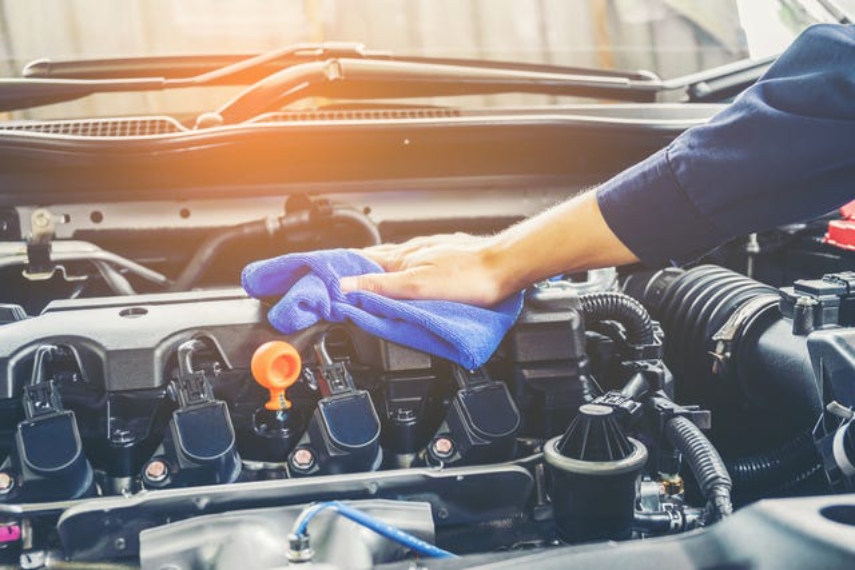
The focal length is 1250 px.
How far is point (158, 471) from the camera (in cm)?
108.9
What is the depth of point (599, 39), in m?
1.833
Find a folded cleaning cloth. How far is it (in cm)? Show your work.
Position in the image: (374, 309)
Edge pixels: (243, 274), (502, 335)
Size in pixels = √((502 - 243)² + (335 - 274)²) = 266 px
Actual size ≈ 24.1 cm
Depth = focal length × actual size / size in pixels = 1250 × 24.1 / 266 = 113.3 cm
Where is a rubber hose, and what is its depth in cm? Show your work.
Position in the image: (263, 230)
Edge pixels: (173, 283), (368, 216)
Size in pixels = √((368 - 173)² + (283 - 216)²) = 206 px
Actual size ≈ 24.9 cm
Depth = focal length × actual size / size in pixels = 1250 × 24.9 / 206 = 151.1 cm
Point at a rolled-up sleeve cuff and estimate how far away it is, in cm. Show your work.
Position in the image: (656, 214)
Edge pixels: (612, 178), (702, 252)
Size in pixels = √((702 - 612)² + (252 - 178)²) = 117 px
Actual size ≈ 10.6 cm
Depth = focal length × actual size / size in pixels = 1250 × 10.6 / 117 = 113.2 cm
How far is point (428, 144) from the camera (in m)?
1.442
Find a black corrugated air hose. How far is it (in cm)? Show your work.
Position in the image: (703, 463)
Edge pixels: (676, 417), (731, 513)
Size in pixels = √((731 - 676)² + (513 - 417)²) = 111 px
Actual size ≈ 9.5 cm
Depth = focal length × actual size / size in pixels = 1250 × 9.5 / 111 = 107.0 cm
